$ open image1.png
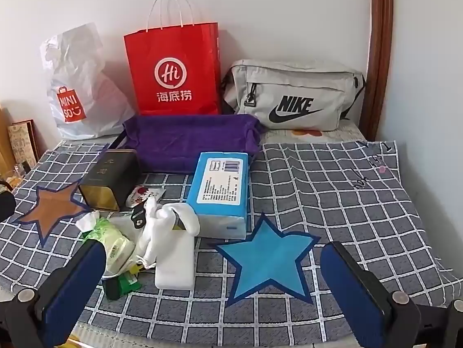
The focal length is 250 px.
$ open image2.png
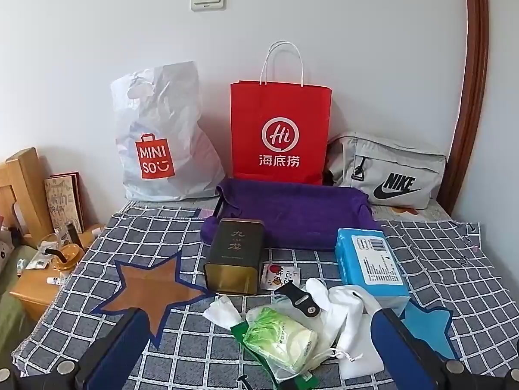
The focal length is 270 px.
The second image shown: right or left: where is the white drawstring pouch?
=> Right.
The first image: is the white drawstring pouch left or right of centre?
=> Left.
